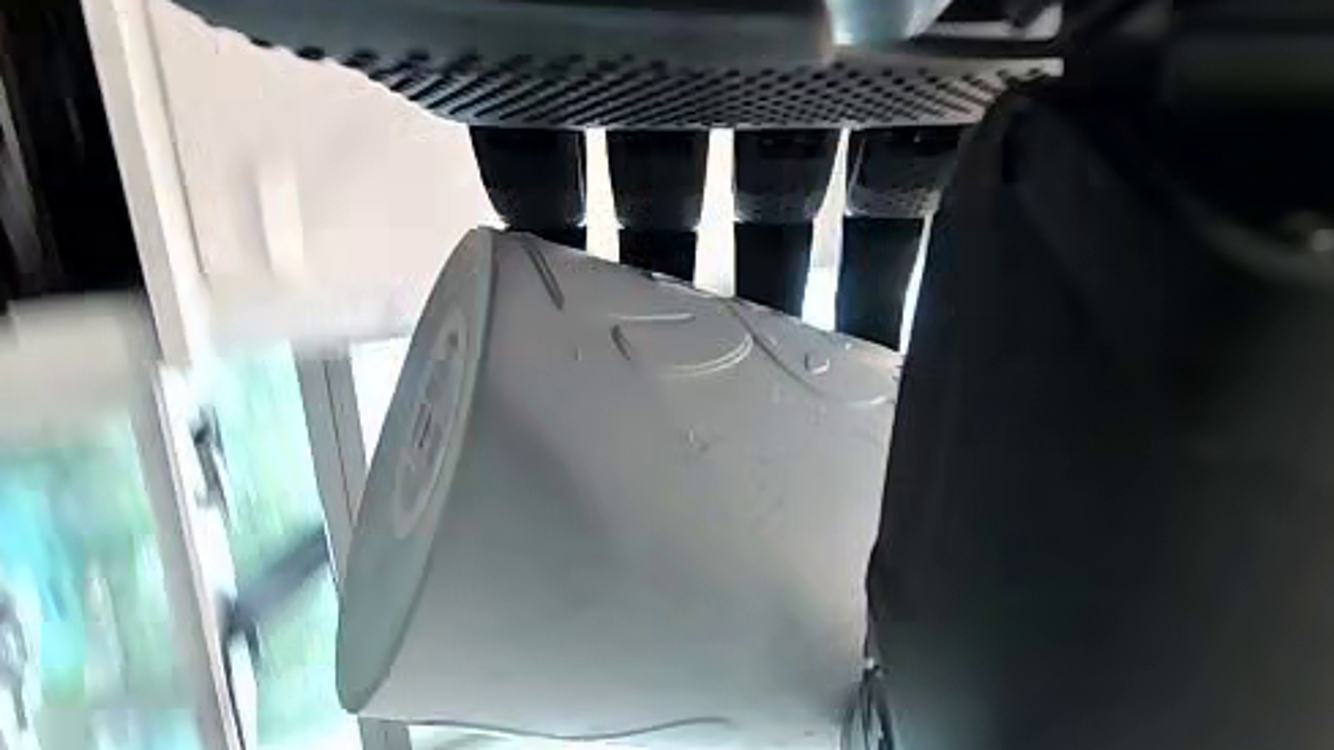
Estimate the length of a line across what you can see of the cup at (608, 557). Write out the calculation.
True span ≈ 5.5 cm
Edge pixels: (586, 741), (642, 275)
Apparent span = sqrt((642 - 586)^2 + (741 - 275)^2) = 469 px
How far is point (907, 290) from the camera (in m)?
0.13
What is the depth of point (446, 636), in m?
0.08
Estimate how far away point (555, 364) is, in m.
0.09
